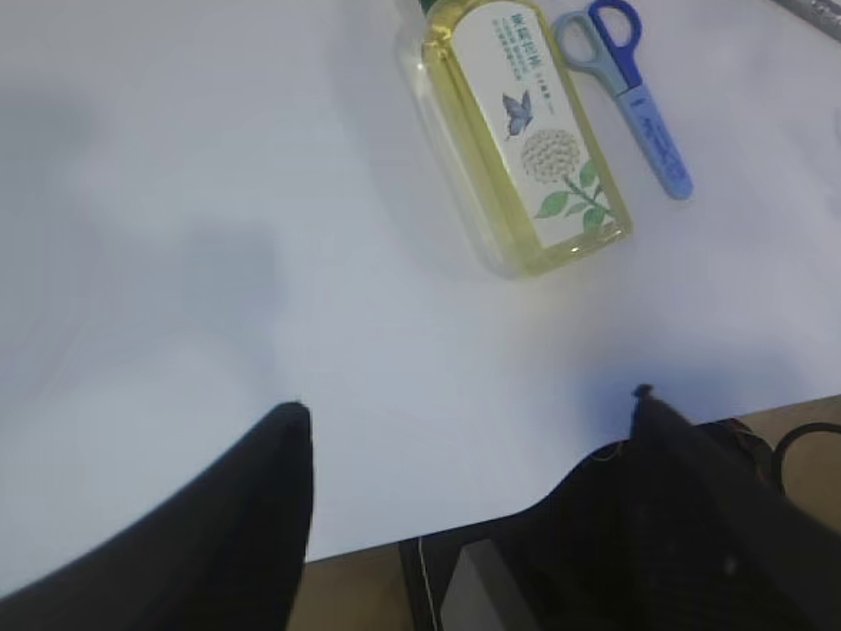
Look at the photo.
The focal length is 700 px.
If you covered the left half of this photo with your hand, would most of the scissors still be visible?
Yes
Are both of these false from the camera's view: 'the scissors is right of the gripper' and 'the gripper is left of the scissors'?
No
